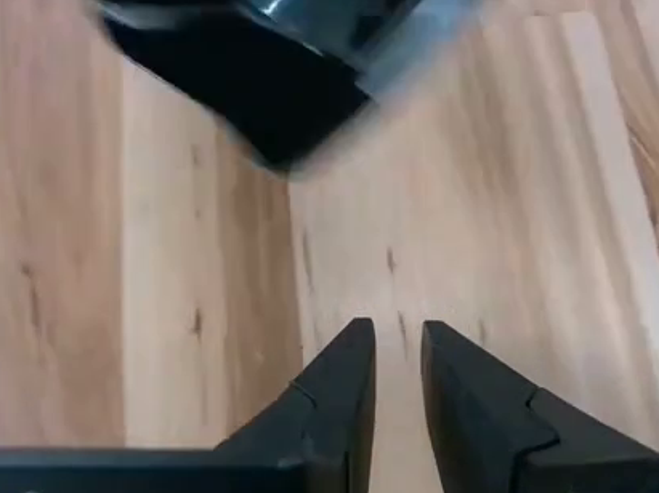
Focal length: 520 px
Pixel (427, 154) appears at a camera distance of 13.5 centimetres.
The range from the camera to pixel (355, 341) is 9.2 centimetres.
Measured from the camera, pixel (494, 224) is 12.8 centimetres away.
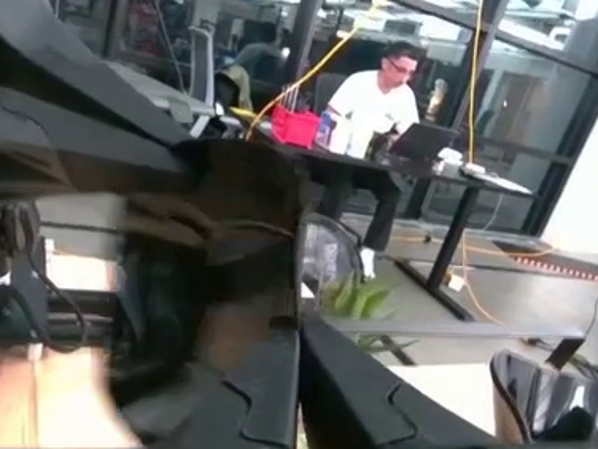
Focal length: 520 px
Pixel (48, 271) appears at a camera distance of 54.0 centimetres.
The range from the camera to pixel (592, 228) is 436.5 centimetres.
Measured from the camera, pixel (248, 18) is 324.1 centimetres away.
